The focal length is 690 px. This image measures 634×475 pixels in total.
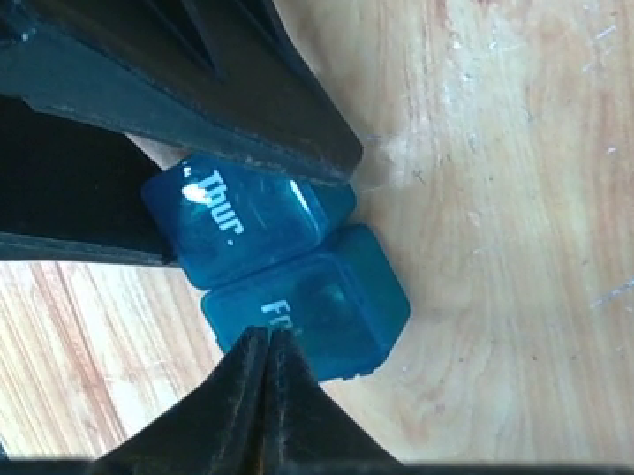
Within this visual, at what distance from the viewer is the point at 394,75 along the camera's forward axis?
145mm

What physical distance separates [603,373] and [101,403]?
0.155 metres

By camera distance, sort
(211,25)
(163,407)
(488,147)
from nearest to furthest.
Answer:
(211,25) < (488,147) < (163,407)

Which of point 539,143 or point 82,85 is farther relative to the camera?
point 539,143

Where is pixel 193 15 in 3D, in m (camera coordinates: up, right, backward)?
(0.036, -0.020, -0.112)

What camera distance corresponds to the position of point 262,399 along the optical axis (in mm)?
104

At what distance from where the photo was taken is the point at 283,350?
127 mm

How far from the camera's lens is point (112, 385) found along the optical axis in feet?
0.717

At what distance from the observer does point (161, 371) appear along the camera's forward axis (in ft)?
0.678

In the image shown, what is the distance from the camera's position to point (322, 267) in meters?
0.142

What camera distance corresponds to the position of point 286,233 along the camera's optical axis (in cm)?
14.2

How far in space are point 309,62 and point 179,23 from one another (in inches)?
1.75

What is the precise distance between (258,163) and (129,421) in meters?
0.133

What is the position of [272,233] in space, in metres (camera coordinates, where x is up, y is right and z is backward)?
(0.001, -0.009, -0.143)

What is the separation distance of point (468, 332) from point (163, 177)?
7.8 centimetres

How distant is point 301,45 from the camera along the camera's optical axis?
150mm

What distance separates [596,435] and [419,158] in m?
0.075

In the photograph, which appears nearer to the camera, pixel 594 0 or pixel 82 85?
pixel 82 85

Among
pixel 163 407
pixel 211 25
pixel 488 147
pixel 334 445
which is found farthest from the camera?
pixel 163 407

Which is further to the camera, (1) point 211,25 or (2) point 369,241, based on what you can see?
(2) point 369,241

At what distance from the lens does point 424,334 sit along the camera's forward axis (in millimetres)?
165

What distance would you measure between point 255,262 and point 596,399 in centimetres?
8.2

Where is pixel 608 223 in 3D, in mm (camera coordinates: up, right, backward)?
(3, 58, -138)
